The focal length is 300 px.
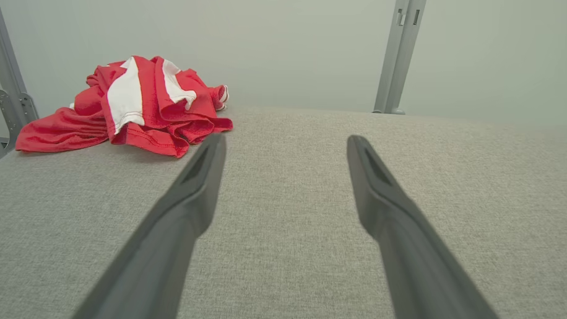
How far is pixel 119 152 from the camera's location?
1.188 ft

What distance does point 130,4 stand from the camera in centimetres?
66.9

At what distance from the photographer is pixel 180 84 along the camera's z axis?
450mm

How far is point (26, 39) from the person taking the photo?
2.343 ft

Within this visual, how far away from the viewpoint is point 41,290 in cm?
22.1

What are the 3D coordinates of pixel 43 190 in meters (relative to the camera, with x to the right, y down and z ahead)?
(-0.247, 0.032, 0.304)

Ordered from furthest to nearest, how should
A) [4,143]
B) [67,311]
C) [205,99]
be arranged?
[4,143] → [205,99] → [67,311]

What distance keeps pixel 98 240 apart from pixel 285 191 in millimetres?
173

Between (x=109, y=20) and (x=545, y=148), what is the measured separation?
2.947 feet

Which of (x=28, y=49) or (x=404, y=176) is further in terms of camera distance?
(x=28, y=49)

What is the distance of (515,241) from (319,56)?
0.582 m

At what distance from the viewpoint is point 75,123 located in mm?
374

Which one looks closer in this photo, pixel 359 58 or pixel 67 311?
pixel 67 311

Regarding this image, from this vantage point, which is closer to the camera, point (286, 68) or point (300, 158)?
point (300, 158)

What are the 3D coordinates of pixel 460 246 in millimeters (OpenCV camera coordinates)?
(152, 74, 268)

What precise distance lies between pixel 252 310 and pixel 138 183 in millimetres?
180

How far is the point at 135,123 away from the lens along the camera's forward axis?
33.8 centimetres

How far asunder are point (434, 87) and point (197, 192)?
85.0cm

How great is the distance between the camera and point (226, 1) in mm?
667

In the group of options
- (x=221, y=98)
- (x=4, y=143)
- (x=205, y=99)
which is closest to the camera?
(x=205, y=99)

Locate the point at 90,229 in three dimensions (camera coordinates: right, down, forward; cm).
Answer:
(-17.0, 6.1, 26.6)

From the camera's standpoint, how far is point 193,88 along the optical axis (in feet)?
1.468

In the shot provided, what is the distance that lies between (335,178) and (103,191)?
0.241m
